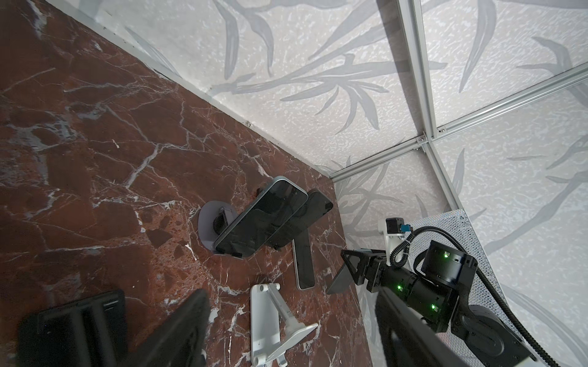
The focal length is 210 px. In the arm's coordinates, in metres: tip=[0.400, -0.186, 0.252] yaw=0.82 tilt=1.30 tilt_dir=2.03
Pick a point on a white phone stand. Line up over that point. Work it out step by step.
White phone stand: at (266, 320)
Spot straight below the gripper: (108, 330)
Gap right in the image ≈ 0.227 m
Gap up in the image ≈ 0.024 m
Image right, in the arm's axes = (cos(yaw), sin(yaw)) = (cos(0.82), sin(0.82)) = (0.682, 0.731)
Image up, in the arm's axes = (-sin(yaw), cos(yaw)) = (-0.731, 0.682)
Move = gap right × image right + gap up × image up = 0.227 × (0.682, 0.731) + 0.024 × (-0.731, 0.682) = (0.137, 0.182) m
Target = tip + move = (0.400, -0.186) + (0.137, 0.182) = (0.537, -0.004) m
Length of the move = √(0.137² + 0.182²) = 0.228 m
Already lined up (within 0.02 m)? 0.228 ≥ 0.02, so no
